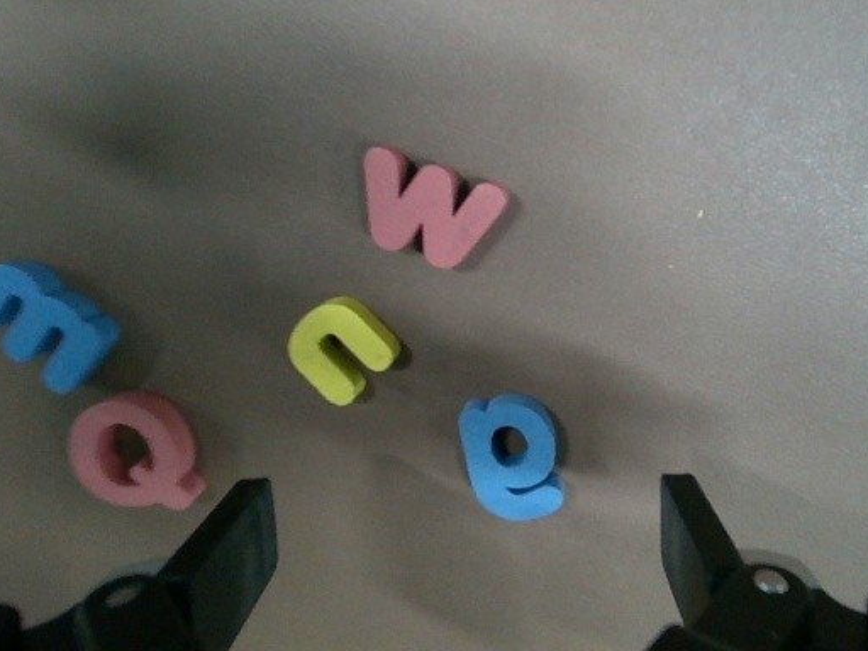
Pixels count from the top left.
[INFO] estimated depth of the small blue letter at (512, 460): 17.4 cm
[INFO] Distance (the small blue letter at (512, 460), the yellow letter at (343, 348)): 5.5 cm
[INFO] gripper opening for the yellow letter at (343, 348): 2.5 cm
[INFO] the small blue letter at (512, 460) width (real): 2.5 cm
